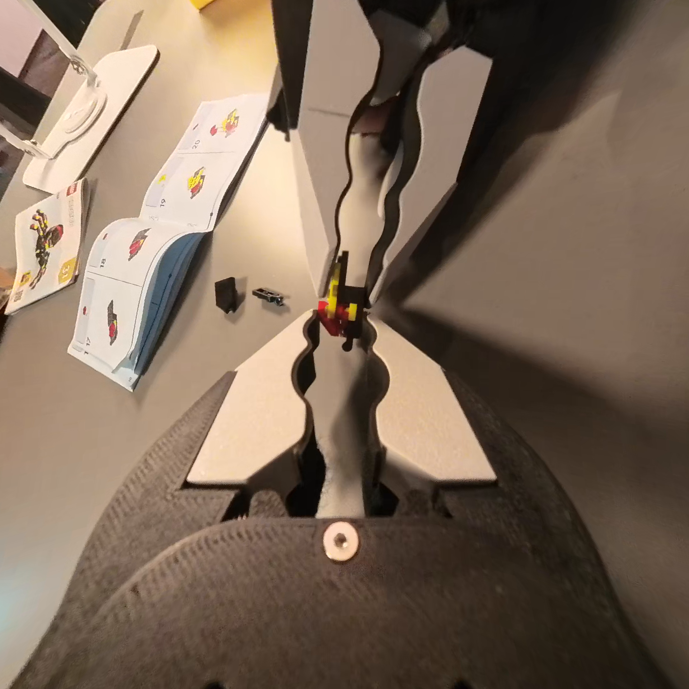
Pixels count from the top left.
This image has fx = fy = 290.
(1) How far away does the leaflet seen at (45, 238) sit from the point where this was shot (meters)?
Solution: Around 0.314 metres.
(2) If you measured from the camera, would the surface at (88, 370) or the open instruction booklet seen at (149, 261) be closer?
Solution: The closer one is the open instruction booklet seen at (149, 261).
(3) Could you work out the distance between the leaflet seen at (45, 238) and the open instruction booklet seen at (149, 261) (meters)?
Solution: Approximately 0.227 metres.
